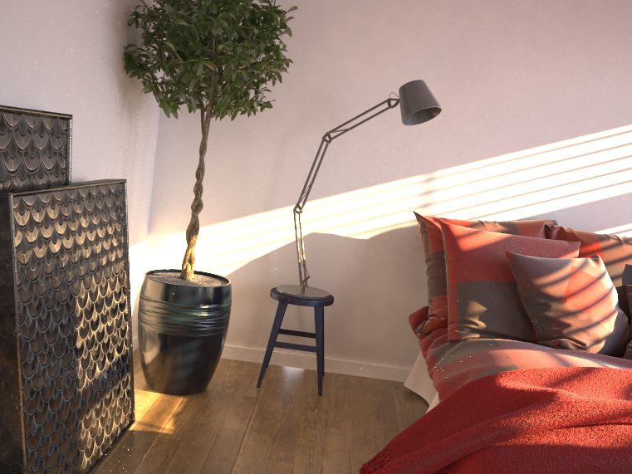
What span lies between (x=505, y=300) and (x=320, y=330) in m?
0.95

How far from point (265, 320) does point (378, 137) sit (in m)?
1.20

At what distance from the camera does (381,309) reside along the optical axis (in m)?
4.11

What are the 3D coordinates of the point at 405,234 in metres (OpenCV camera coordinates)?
(0.50, -0.01, 4.06)

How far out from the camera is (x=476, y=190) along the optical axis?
401cm

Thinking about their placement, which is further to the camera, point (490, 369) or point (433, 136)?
point (433, 136)

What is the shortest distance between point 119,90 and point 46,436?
1653 mm

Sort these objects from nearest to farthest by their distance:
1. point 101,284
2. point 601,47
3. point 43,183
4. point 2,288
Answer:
1. point 2,288
2. point 43,183
3. point 101,284
4. point 601,47

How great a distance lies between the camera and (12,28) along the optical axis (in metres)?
2.26

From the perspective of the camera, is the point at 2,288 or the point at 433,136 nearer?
the point at 2,288

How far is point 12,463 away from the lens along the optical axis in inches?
82.1

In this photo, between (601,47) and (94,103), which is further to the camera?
(601,47)

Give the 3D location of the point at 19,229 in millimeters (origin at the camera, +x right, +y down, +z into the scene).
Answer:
(-822, -20, 2073)

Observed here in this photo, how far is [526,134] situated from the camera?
13.0ft

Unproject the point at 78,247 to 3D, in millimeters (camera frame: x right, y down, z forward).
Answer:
(-803, 37, 2518)

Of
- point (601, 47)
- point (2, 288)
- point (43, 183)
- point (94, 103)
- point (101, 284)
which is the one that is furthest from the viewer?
point (601, 47)

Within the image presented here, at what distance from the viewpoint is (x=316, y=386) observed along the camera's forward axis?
3.88 m

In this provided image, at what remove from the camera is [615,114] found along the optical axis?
12.9ft

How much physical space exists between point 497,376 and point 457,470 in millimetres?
463

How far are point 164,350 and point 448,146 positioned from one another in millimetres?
1842

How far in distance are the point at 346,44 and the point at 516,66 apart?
3.00 feet

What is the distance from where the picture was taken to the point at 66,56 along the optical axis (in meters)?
2.69

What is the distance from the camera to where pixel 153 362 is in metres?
3.45
